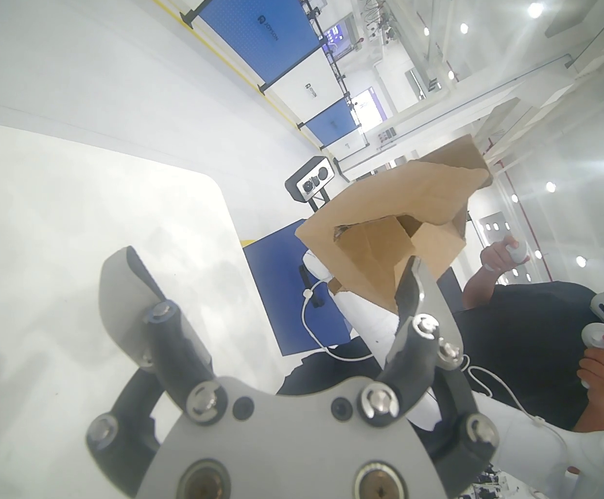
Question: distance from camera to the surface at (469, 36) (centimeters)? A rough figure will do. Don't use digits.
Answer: Four hundred thirty centimetres

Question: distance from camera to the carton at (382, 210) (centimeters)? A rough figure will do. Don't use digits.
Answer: Thirteen centimetres

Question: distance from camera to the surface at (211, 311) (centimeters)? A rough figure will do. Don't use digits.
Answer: Forty-eight centimetres

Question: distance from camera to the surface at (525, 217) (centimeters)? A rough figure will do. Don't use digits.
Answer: Five hundred forty-eight centimetres

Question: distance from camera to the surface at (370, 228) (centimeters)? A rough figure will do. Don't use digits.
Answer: Fifteen centimetres

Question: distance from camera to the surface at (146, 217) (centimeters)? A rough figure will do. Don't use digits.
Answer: Forty-three centimetres

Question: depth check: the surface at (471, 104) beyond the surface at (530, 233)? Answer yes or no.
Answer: No

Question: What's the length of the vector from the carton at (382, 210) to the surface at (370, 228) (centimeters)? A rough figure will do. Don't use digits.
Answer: Two centimetres

